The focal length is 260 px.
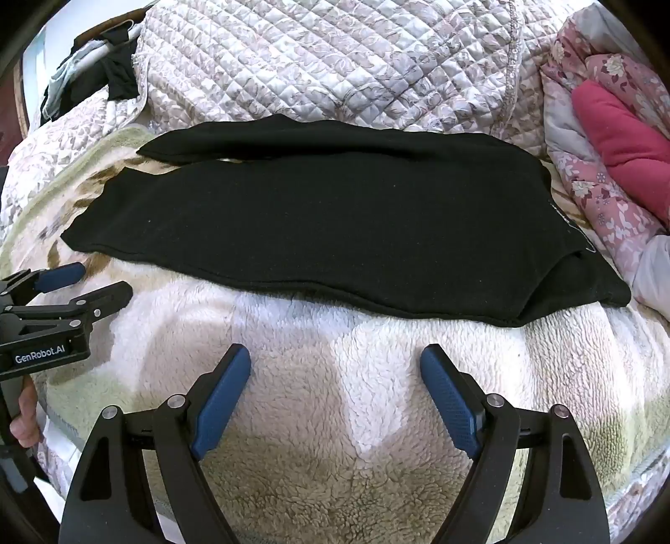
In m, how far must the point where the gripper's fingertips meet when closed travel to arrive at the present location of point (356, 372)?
0.022

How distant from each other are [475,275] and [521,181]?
0.169 metres

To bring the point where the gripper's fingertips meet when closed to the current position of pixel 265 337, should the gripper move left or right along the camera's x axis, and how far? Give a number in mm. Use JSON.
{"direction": "left", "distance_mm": 35}

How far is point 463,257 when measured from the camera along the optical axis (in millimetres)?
139

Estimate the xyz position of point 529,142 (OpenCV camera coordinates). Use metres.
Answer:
(0.373, -0.261, 0.327)

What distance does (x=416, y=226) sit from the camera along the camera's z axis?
16.3 centimetres

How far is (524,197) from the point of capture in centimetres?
18.2

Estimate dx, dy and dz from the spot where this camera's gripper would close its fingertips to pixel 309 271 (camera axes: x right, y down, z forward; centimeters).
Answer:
(-1.4, -4.2, 0.8)

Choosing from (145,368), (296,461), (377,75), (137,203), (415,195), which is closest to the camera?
(296,461)

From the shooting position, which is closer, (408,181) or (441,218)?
(441,218)

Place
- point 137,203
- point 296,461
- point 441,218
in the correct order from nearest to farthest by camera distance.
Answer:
point 296,461
point 441,218
point 137,203

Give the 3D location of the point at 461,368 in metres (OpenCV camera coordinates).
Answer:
(0.061, 0.041, 0.106)

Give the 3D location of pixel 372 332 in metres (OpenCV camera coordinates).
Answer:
(0.019, 0.025, 0.124)

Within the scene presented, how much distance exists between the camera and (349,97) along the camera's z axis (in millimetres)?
350

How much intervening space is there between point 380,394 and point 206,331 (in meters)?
0.092

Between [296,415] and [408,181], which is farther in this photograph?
[408,181]

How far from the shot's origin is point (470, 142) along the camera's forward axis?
0.259m

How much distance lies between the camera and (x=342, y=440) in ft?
0.293

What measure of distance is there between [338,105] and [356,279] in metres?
0.378

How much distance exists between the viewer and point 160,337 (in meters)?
0.117

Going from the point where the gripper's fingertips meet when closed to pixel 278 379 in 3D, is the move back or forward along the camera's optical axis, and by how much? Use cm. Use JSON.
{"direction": "back", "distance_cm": 2.1}

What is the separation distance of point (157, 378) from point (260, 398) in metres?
0.058

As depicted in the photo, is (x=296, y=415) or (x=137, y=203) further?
(x=137, y=203)

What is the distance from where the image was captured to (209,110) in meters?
0.391

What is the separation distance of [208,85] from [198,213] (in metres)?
0.407

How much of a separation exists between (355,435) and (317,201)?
15.5cm

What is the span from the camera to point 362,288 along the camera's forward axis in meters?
0.129
